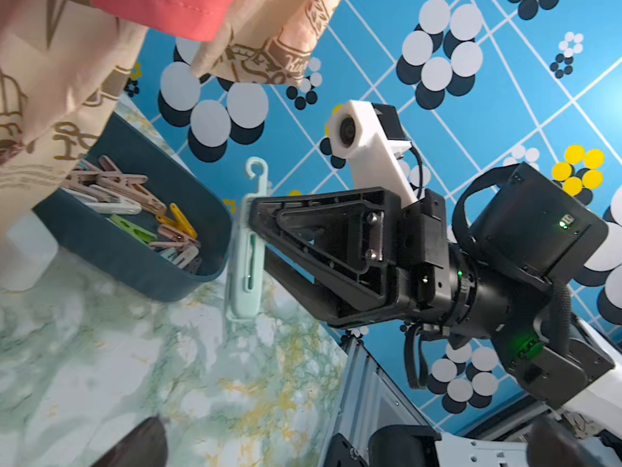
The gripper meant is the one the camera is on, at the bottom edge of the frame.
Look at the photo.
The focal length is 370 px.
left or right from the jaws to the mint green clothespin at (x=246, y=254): Left.
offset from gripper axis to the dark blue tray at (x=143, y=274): Left: 21.1 centimetres / down: 13.3 centimetres.
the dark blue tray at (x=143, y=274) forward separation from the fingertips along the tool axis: 27.0 centimetres.
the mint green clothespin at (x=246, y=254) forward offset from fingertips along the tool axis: 10.8 centimetres.
